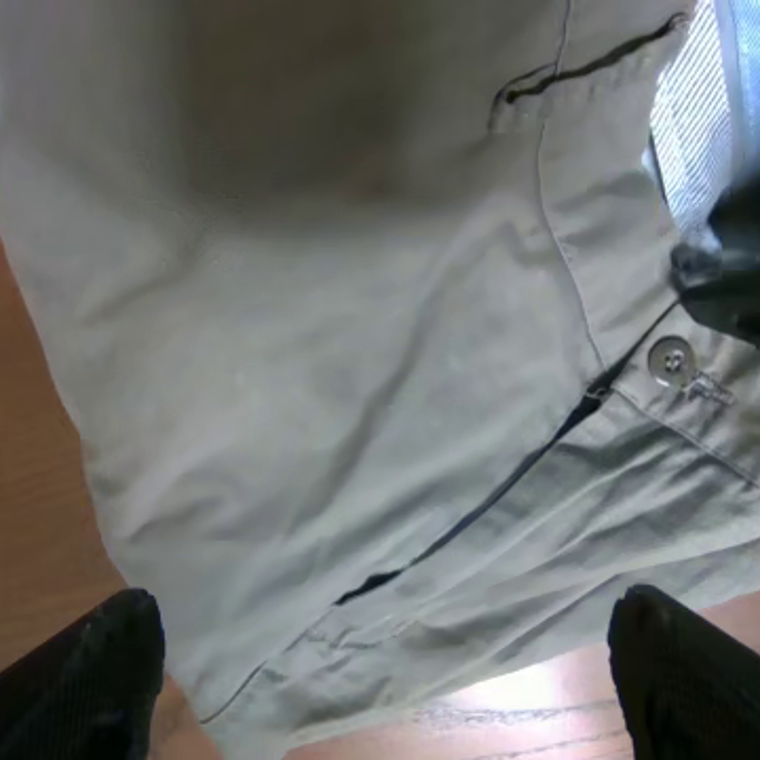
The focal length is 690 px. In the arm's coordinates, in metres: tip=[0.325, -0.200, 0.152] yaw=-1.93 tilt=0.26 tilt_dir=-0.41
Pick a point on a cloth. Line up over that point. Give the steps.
Cloth: pixel (326, 203)
Where the gripper would land: (381, 425)
Offset right in the picture: about -0.015 m
Offset up in the picture: about 0.063 m
Picture right, in the arm's axes = (cos(yaw), sin(yaw)) = (cos(-1.93), sin(-1.93)) = (-0.352, -0.936)
Picture up, in the arm's axes = (-sin(yaw), cos(yaw)) = (0.936, -0.352)
Move = offset right * picture right + offset up * picture up = -0.015 * (-0.352, -0.936) + 0.063 * (0.936, -0.352) = (0.064, -0.008) m
Target = tip + move = (0.325, -0.200) + (0.064, -0.008) = (0.389, -0.208) m
Length of the move = sqrt(0.064^2 + (-0.008)^2) = 0.064 m
Lined up before moving (within 0.02 m)? 0.064 >= 0.02, so no
